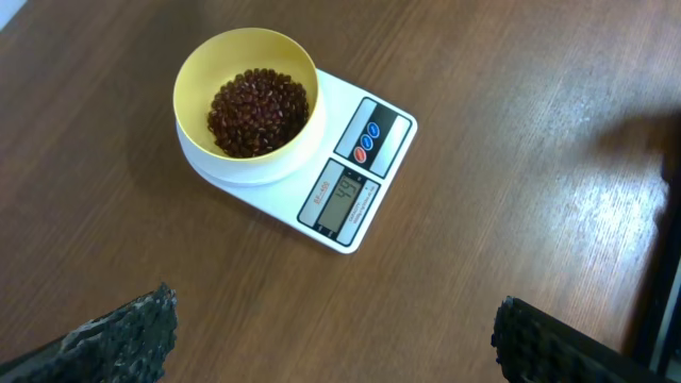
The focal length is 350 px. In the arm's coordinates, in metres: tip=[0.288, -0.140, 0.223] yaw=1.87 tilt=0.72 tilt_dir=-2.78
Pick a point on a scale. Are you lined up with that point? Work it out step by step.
Scale: at (325, 200)
Going straight down, the gripper lands at: (353, 293)
Gap right in the image ≈ -0.027 m
Gap up in the image ≈ 0.084 m
Image right, in the arm's axes = (cos(yaw), sin(yaw)) = (cos(1.87), sin(1.87)) = (-0.295, 0.956)
Image up, in the arm's axes = (-sin(yaw), cos(yaw)) = (-0.956, -0.295)
Move = gap right × image right + gap up × image up = -0.027 × (-0.295, 0.956) + 0.084 × (-0.956, -0.295) = (-0.072, -0.051) m
New position = tip + move = (0.288, -0.140) + (-0.072, -0.051) = (0.216, -0.191) m
Distance to move = √((-0.072)² + (-0.051)²) = 0.088 m
Lined up (within 0.02 m)? 0.088 ≥ 0.02, so no
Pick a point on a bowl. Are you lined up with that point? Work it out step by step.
Bowl: at (249, 48)
Going straight down, the gripper lands at: (353, 293)
Gap right in the image ≈ -0.093 m
Gap up in the image ≈ 0.212 m
Image right, in the arm's axes = (cos(yaw), sin(yaw)) = (cos(1.87), sin(1.87)) = (-0.295, 0.956)
Image up, in the arm's axes = (-sin(yaw), cos(yaw)) = (-0.956, -0.295)
Move = gap right × image right + gap up × image up = -0.093 × (-0.295, 0.956) + 0.212 × (-0.956, -0.295) = (-0.175, -0.151) m
New position = tip + move = (0.288, -0.140) + (-0.175, -0.151) = (0.113, -0.291) m
Distance to move = √((-0.175)² + (-0.151)²) = 0.231 m
Lined up (within 0.02 m)? 0.231 ≥ 0.02, so no
